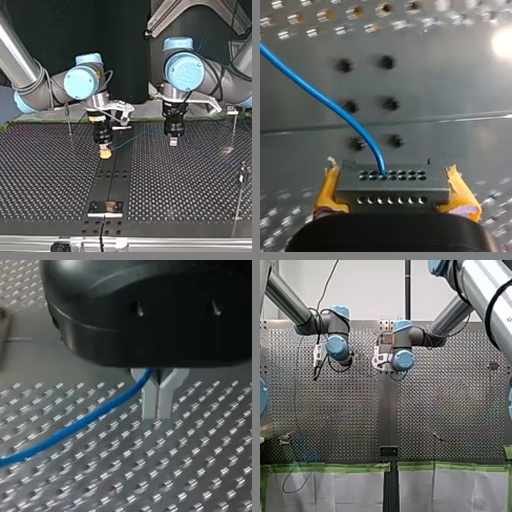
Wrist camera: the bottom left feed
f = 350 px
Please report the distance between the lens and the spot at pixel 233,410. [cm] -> Approx. 33.3 cm.
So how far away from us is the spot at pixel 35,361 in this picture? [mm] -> Approx. 359 mm.
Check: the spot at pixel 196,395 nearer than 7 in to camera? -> No.
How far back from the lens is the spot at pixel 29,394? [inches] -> Approx. 12.9 in.
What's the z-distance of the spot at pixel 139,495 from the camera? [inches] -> Approx. 10.4 in.
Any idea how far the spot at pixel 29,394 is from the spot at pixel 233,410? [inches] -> Approx. 7.7 in.
